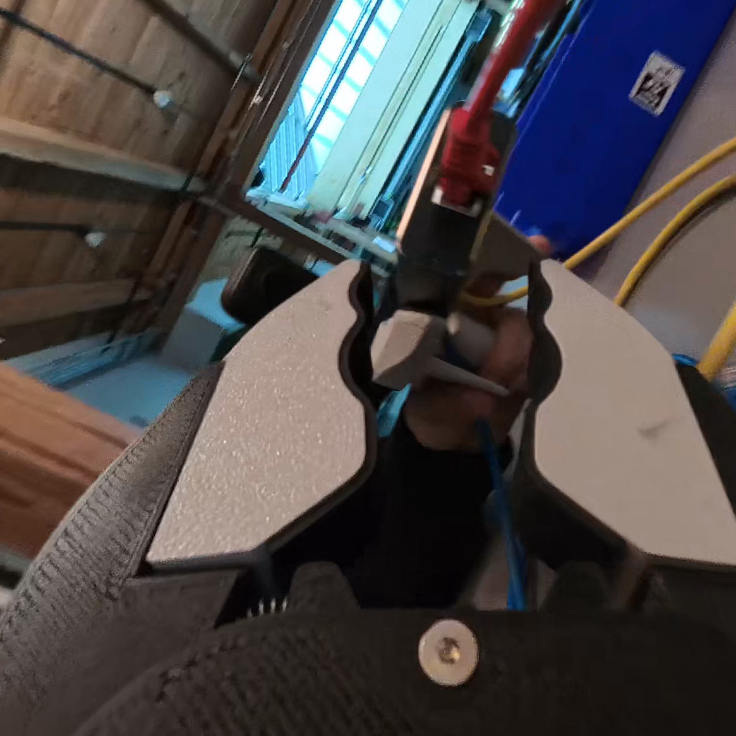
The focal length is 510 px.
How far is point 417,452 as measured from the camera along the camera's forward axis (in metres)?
0.322

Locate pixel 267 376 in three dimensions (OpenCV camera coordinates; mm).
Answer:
(-16, 1, 94)

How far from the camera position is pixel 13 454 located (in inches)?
34.93

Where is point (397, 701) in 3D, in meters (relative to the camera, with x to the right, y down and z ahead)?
(0.004, 0.030, 0.051)

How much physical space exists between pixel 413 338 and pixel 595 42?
12.69 inches

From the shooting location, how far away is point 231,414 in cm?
8.8

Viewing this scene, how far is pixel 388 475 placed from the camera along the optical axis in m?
0.334

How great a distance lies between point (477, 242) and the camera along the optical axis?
0.439ft

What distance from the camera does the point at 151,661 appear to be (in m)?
0.062

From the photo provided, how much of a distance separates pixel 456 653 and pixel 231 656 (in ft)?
0.073

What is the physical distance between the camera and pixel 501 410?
0.853 feet

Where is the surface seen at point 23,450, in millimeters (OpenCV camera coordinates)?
(-501, 111, 888)

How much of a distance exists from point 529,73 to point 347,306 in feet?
15.662

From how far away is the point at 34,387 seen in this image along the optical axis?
39.88 inches

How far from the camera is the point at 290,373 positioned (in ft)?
0.309
